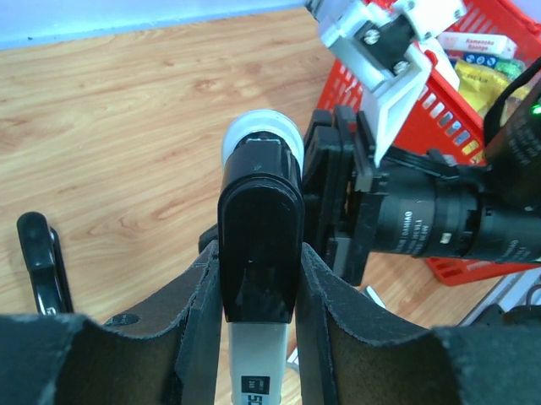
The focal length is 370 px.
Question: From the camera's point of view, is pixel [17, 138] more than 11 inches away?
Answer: yes

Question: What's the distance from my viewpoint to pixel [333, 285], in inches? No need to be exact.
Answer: 4 inches

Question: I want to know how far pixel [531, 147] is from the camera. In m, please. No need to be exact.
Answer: 0.15 metres

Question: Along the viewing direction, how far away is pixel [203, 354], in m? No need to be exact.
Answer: 0.08 metres

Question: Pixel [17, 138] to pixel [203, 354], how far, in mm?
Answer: 519 millimetres

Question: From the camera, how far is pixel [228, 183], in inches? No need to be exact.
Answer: 4 inches

